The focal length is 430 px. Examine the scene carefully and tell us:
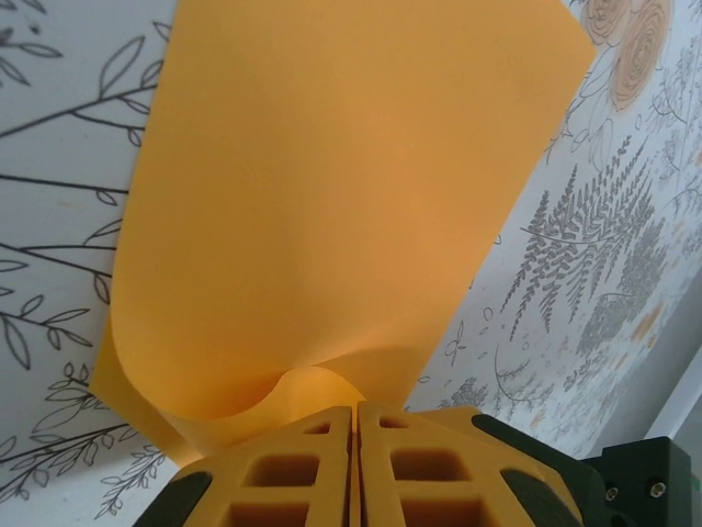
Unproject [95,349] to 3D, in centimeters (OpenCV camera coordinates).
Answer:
(-4.1, 1.4, 7.0)

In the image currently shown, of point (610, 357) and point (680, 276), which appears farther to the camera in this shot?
point (680, 276)

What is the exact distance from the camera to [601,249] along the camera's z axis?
22.2 centimetres

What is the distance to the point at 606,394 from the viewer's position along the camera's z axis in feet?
1.440

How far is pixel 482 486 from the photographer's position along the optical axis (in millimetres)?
59

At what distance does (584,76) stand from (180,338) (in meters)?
0.139

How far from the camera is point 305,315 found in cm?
9.6

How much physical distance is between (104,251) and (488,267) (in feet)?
0.387

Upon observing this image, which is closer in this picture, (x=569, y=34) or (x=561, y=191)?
(x=569, y=34)

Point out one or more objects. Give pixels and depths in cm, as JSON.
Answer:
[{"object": "bench", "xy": [592, 275], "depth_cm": 23.0}, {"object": "sheet", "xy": [329, 198], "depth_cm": 8.7}]

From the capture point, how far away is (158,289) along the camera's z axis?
0.235 ft

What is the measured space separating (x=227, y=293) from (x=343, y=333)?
0.036 metres

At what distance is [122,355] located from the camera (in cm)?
7.2

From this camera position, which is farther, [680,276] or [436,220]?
[680,276]

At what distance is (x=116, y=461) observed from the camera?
8.2cm

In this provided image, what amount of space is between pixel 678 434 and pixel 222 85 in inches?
28.73

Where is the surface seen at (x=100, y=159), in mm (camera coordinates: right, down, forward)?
(-34, -14, 59)

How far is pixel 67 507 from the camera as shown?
0.258ft
